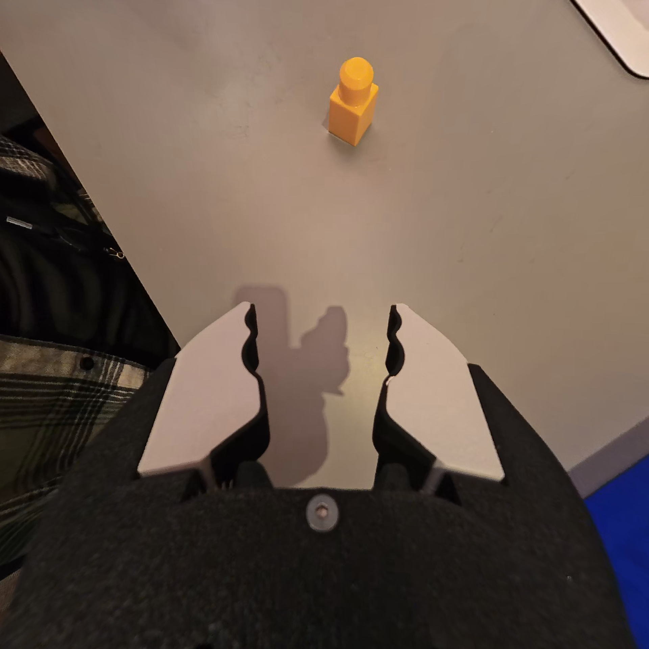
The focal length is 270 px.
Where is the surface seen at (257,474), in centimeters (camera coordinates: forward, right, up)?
(5.8, -1.4, -3.2)

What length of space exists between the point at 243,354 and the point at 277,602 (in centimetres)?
6.4

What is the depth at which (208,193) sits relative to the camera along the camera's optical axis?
0.266 metres

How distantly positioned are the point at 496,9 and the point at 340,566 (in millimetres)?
461

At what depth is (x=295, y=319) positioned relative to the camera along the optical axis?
259mm

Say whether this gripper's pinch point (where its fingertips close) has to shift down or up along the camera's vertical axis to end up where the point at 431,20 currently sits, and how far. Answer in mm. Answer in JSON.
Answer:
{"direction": "up", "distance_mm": 300}

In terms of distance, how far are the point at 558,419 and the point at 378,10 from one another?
0.440m

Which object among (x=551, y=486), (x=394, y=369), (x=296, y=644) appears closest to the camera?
(x=296, y=644)

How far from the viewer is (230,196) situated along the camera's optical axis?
0.266 metres

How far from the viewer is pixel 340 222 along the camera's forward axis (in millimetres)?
265

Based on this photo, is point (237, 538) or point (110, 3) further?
point (110, 3)

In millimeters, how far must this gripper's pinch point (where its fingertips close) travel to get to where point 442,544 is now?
110

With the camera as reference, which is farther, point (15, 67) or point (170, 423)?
point (15, 67)

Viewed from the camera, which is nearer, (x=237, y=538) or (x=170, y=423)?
(x=237, y=538)

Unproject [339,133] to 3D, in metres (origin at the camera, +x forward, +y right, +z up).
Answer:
(0.263, 0.015, 0.185)

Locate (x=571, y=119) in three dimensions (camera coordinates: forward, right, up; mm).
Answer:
(270, 245, 203)

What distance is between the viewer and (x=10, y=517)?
0.222m

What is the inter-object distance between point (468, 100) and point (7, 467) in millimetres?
513

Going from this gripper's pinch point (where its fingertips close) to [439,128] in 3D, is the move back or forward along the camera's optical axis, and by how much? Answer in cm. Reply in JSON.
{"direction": "forward", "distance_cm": 12.6}

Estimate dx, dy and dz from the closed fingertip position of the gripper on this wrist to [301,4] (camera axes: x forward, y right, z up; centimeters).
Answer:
(13.4, -2.4, 31.6)

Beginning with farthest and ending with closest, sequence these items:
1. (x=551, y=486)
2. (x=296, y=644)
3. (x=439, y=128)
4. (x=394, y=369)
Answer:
(x=439, y=128), (x=394, y=369), (x=551, y=486), (x=296, y=644)

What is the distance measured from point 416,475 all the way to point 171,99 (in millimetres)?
376

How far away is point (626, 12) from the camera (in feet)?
0.894

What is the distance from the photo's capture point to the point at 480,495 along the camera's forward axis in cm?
5.6

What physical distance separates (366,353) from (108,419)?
26.7 centimetres

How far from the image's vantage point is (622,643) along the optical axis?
0.039 m

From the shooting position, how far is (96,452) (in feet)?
0.203
